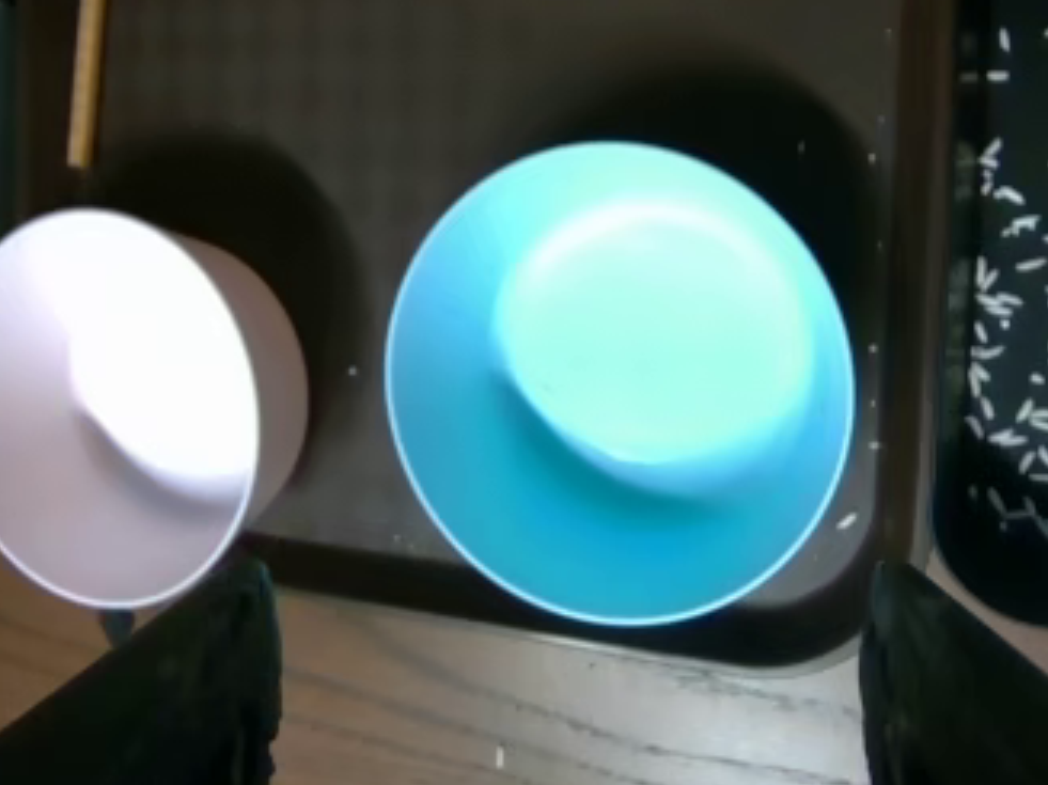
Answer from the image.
Given a 20 cm finger opening, is the light blue bowl at pixel <620, 350> too wide?
no
Seen in the photo, is the light blue bowl at pixel <620, 350> positioned left or right of the black tray at pixel <344, 68>?
right
in the photo, does the black tray at pixel <344, 68> have to go down or up to get to the light blue bowl at pixel <620, 350>?
down
